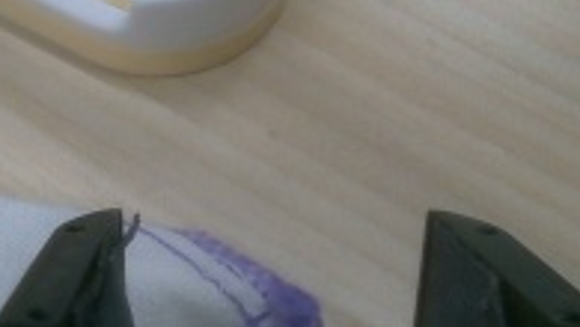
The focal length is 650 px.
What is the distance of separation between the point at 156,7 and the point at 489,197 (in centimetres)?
8.5

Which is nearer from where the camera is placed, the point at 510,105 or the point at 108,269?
the point at 108,269

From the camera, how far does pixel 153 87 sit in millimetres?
157

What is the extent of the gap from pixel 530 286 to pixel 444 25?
106mm

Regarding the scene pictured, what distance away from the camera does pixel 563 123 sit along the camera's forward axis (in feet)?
0.532

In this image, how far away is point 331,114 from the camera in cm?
15.7

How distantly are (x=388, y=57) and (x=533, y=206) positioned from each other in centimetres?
4.9

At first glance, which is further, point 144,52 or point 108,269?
point 144,52

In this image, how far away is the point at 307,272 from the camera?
0.139 metres

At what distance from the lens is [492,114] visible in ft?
0.530

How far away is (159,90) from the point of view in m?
0.156

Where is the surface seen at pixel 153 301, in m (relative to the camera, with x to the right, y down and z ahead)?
(-0.027, 0.028, 0.125)

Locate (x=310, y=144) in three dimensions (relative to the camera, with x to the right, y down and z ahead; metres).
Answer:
(0.004, -0.004, 0.153)

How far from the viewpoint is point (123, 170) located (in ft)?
0.478

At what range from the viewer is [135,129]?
5.95 inches

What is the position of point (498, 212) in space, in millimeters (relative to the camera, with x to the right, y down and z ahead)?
(46, 11, 150)

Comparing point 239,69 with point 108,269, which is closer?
point 108,269

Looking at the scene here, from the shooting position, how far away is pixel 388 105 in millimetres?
160

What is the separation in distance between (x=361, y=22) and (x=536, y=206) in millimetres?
62

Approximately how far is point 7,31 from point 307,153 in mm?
83

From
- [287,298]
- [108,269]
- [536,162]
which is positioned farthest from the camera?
[536,162]

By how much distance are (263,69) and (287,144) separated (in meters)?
0.021

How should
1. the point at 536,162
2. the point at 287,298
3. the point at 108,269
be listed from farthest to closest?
the point at 536,162 > the point at 287,298 > the point at 108,269
